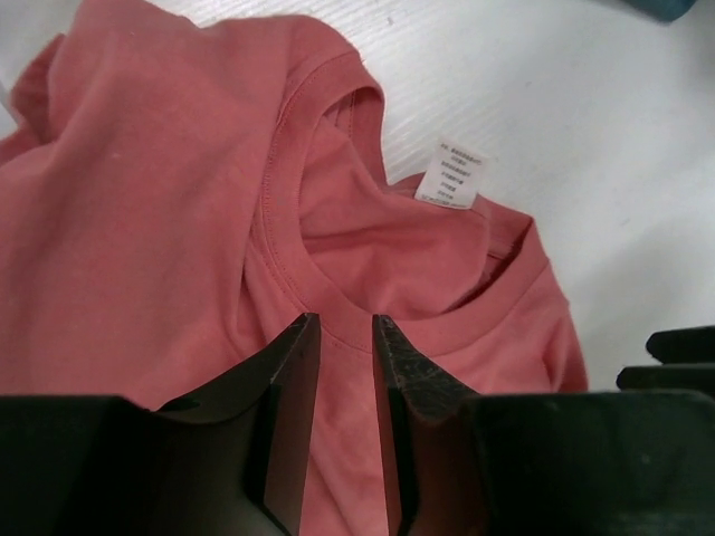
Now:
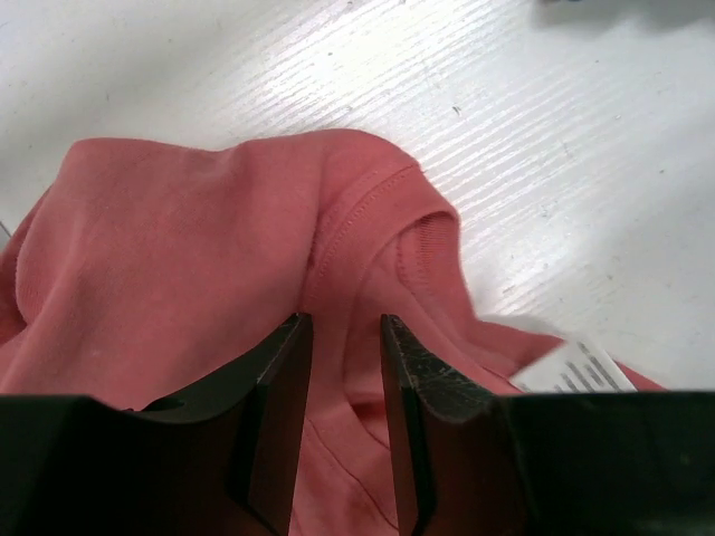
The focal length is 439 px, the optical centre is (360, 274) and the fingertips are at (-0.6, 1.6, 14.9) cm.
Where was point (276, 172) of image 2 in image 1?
[253, 45]
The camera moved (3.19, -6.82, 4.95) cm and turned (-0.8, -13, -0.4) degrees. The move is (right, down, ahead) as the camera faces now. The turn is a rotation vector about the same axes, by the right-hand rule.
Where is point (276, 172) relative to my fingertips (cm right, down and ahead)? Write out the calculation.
Same point in image 1: (253, 45)
Lens distortion: small
With the camera's turn undone = (253, 45) rotated by (0.8, 13, 0.4) degrees = (356, 43)
Shift in y = 43 − 172 = -129 px
Pixels from centre = 43 − 274 = -231 px
Depth = (focal length × move down − pixels from centre × move ahead) ÷ shift = (439 × (-6.82) − (-231) × 4.95) ÷ (-129) = (-2993.98 − (-1143.45)) ÷ (-129) = -1850.53 ÷ (-129) = 14.3 cm
Right of the camera = (x − centre x) × depth ÷ focal length = (276 − 360) × 14.3 ÷ 439 = -2.7 cm
Down from the camera = (y − centre y) × depth ÷ focal length = (172 − 274) × 14.3 ÷ 439 = -3.3 cm
From the fingertips = (right, down, depth) − fingertips = (-2.7, -3.3, 14.3) − (-0.6, 1.6, 14.9) = (-2.1, -4.9, -0.6) cm
Would closing now pinch that exact spot? no
